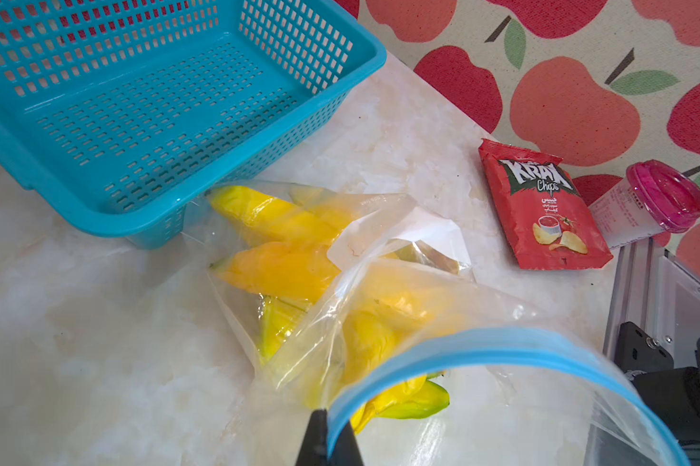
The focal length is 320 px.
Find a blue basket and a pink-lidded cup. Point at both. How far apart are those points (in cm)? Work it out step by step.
Blue basket: at (133, 81), depth ≈ 37.1 cm
Pink-lidded cup: at (654, 202), depth ≈ 39.6 cm
Offset in the image plane ≈ 64.4 cm
Depth offset = 39.6 - 37.1 = 2.5 cm
Distance = √(offset in the image plane² + depth offset²) = √(64.4² + 2.5²) = 64.4 cm
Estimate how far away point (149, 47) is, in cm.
38.3
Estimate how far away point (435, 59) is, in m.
0.596
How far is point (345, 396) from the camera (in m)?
0.091
